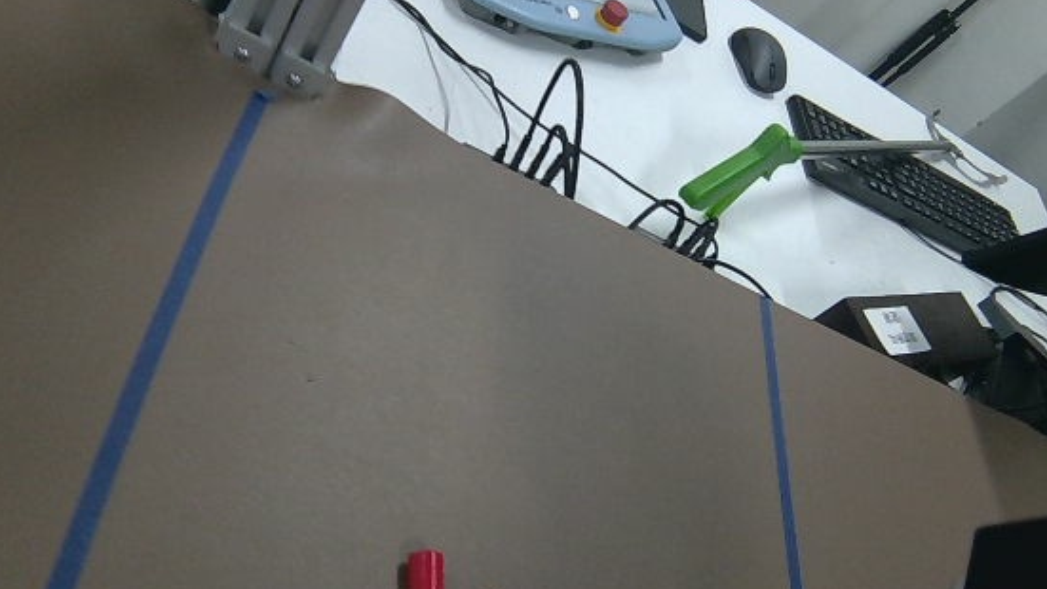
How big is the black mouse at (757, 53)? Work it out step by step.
Physical size ≈ 9.5 cm
Edge pixels: (745, 28), (776, 89)
Size in the image = √((776 − 745)² + (89 − 28)²) = 68 px
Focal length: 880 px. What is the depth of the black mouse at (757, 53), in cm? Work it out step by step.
Depth = focal length × physical size ÷ size in the image = 880 × 9.5 ÷ 68 = 122.9 cm
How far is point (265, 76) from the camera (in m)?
0.53
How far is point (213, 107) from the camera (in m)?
0.50
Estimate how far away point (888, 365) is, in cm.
74.2
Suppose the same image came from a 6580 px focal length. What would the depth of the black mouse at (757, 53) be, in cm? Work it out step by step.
Depth = focal length × physical size ÷ size in the image = 6580 × 9.5 ÷ 68 = 919.3 cm
